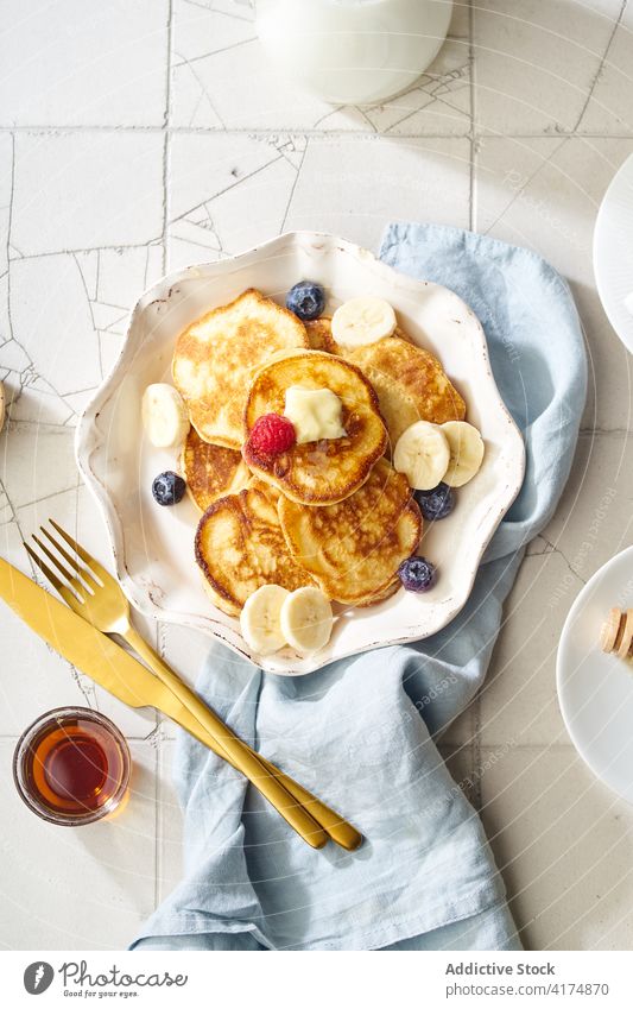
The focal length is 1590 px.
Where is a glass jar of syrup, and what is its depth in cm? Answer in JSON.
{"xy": [71, 767], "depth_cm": 85.0}
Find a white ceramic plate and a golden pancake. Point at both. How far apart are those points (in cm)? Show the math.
White ceramic plate: pixel (173, 528), depth ≈ 86.8 cm
Golden pancake: pixel (324, 454), depth ≈ 80.9 cm
Difference in the image plane ≈ 9.1 cm
Depth difference = 86.8 - 80.9 = 5.9 cm
Straight-line distance = sqrt(difference in the image plane^2 + depth difference^2) = sqrt(9.1^2 + 5.9^2) = 10.8 cm
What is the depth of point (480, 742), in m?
0.868
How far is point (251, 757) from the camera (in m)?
0.851
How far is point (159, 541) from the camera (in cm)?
86.7
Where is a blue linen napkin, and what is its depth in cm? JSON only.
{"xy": [381, 699], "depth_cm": 83.1}
